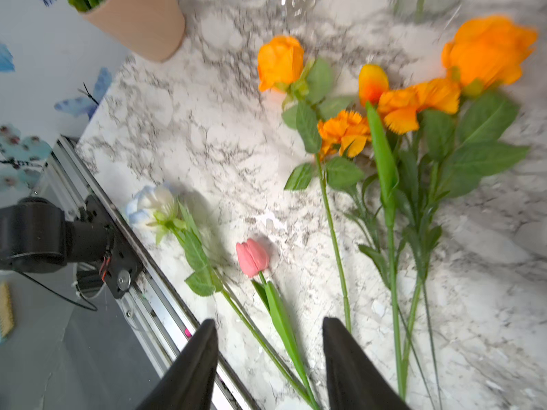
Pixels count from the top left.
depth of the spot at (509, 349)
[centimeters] 21.1 cm
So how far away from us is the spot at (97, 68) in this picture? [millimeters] 503 mm
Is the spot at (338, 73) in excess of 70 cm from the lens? no
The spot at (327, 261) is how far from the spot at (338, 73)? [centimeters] 22.4 cm
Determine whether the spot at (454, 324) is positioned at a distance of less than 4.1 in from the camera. no
